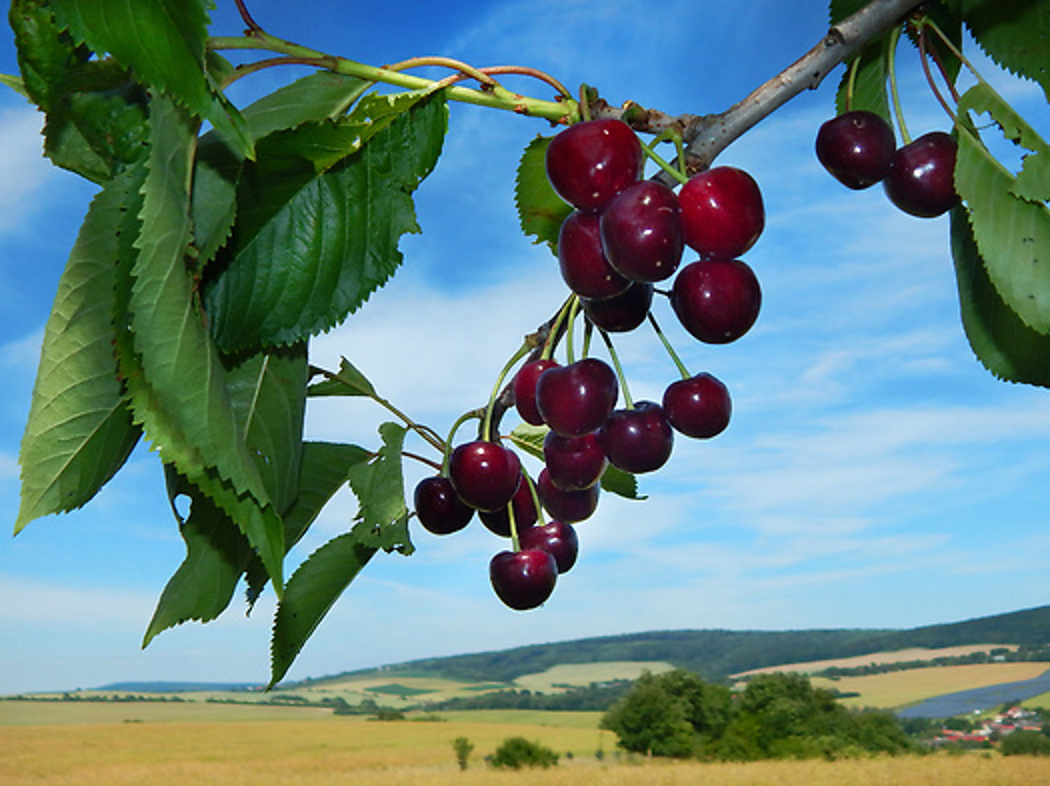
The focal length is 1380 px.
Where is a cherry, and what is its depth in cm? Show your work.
Position in the image: (643, 233)
Edges: (643, 181), (645, 281)
Size in pixels = √((645 − 643)² + (281 − 181)²) = 100 px
Actual size ≈ 2.4 cm
Depth = focal length × actual size ÷ size in pixels = 1380 × 2.4 ÷ 100 = 33.1 cm
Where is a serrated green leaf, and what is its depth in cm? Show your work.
Position in the image: (185, 349)
Edges: (153, 101), (277, 589)
Size in pixels = √((277 − 153)² + (589 − 101)²) = 504 px
Actual size ≈ 10.6 cm
Depth = focal length × actual size ÷ size in pixels = 1380 × 10.6 ÷ 504 = 29.0 cm
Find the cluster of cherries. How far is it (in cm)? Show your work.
Position in the image: (587, 389)
Edges: (499, 597), (711, 169)
Size in pixels = √((711 − 499)² + (597 − 169)²) = 478 px
Actual size ≈ 13.0 cm
Depth = focal length × actual size ÷ size in pixels = 1380 × 13.0 ÷ 478 = 37.5 cm
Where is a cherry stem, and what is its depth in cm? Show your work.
Position in the image: (895, 85)
Edges: (891, 31), (903, 143)
Size in pixels = √((903 − 891)² + (143 − 31)²) = 113 px
Actual size ≈ 3.1 cm
Depth = focal length × actual size ÷ size in pixels = 1380 × 3.1 ÷ 113 = 37.9 cm
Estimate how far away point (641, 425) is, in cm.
40.1
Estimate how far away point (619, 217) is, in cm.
33.1
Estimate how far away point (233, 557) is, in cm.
37.4
